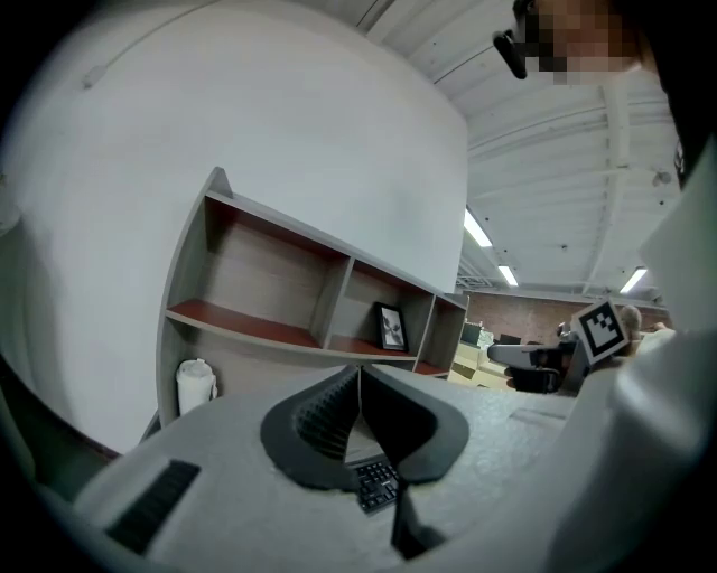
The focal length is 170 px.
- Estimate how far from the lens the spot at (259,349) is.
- It's about 38.7 centimetres away.
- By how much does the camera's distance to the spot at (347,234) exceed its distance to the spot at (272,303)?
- Roughly 9.1 centimetres.
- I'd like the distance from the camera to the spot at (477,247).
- 310.5 centimetres, roughly.
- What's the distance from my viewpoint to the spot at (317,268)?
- It's 45.1 centimetres away.
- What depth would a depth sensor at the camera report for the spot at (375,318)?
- Close to 56.4 centimetres.
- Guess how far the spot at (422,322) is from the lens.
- That's 51.2 centimetres.
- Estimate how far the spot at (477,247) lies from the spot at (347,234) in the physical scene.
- I get 369.3 centimetres.
